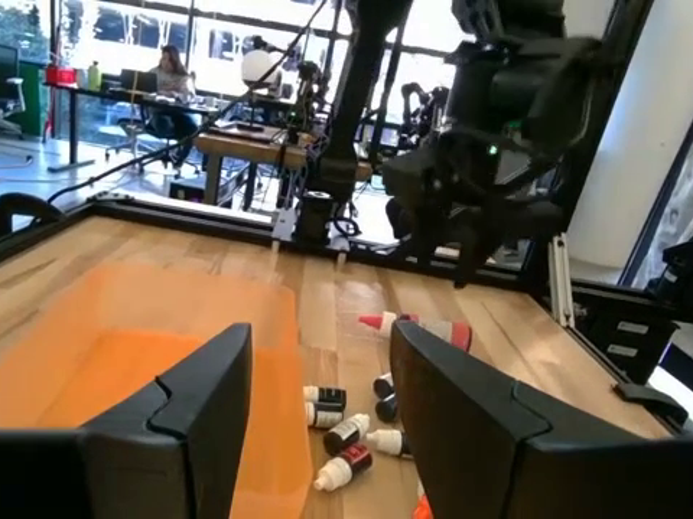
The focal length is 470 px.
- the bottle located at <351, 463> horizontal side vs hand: right
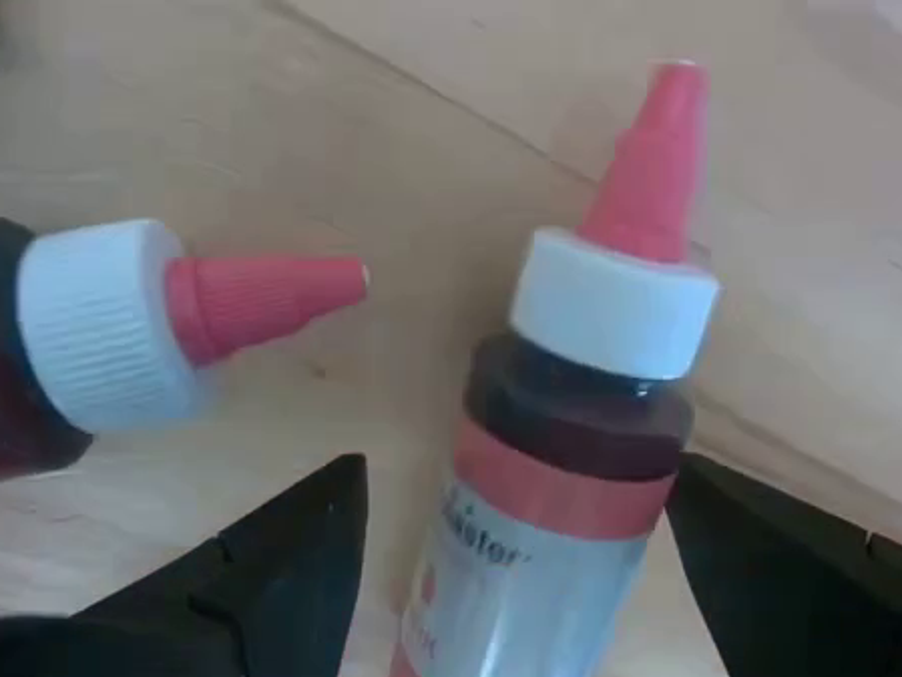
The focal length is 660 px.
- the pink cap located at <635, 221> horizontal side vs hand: right
